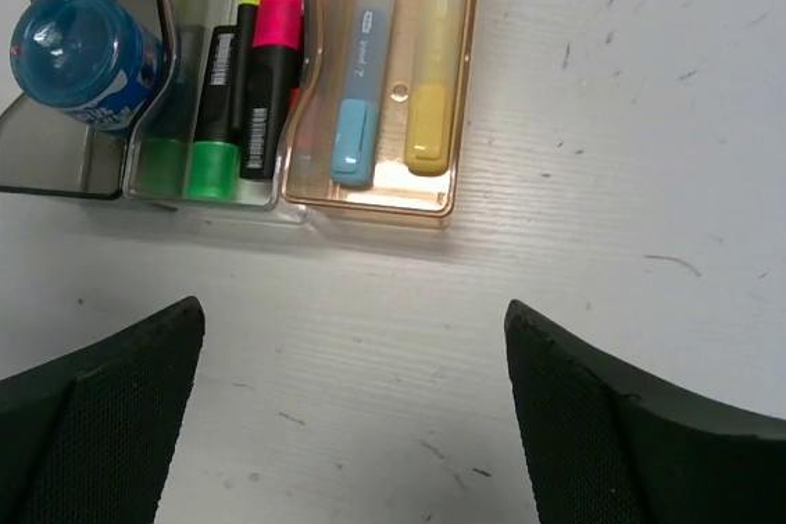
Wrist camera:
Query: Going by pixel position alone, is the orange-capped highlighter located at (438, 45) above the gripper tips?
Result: Yep.
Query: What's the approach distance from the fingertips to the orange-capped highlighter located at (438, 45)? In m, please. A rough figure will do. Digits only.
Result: 0.21
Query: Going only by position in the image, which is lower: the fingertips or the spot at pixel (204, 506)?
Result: The spot at pixel (204, 506).
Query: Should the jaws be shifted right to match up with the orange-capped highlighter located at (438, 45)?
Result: Yep.
